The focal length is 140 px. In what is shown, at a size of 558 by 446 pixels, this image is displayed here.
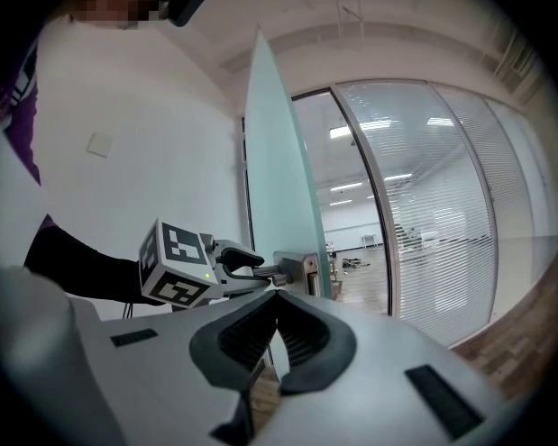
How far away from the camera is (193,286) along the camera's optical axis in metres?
0.119

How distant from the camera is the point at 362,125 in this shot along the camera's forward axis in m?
0.783

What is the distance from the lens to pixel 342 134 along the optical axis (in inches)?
86.68

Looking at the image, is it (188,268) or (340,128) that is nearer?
(188,268)

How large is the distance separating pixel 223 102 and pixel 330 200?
5265mm

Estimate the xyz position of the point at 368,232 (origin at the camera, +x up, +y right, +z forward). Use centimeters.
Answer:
(-40.1, 357.5, 490.6)

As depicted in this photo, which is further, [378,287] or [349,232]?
[349,232]

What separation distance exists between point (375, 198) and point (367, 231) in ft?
16.876

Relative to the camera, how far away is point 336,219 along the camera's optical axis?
5.344m

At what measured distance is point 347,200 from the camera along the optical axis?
17.268 ft

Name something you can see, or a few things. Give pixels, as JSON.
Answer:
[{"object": "handle", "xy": [292, 266]}]

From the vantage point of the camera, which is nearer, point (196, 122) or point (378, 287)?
point (196, 122)

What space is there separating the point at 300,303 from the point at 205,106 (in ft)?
4.143

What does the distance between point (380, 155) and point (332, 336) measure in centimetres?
107.4

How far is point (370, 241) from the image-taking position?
480.9cm

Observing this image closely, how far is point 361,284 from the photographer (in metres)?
2.685

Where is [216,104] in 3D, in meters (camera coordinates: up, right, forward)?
(1.004, -0.528, 0.883)

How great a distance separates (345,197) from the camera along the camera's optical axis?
5.307 meters
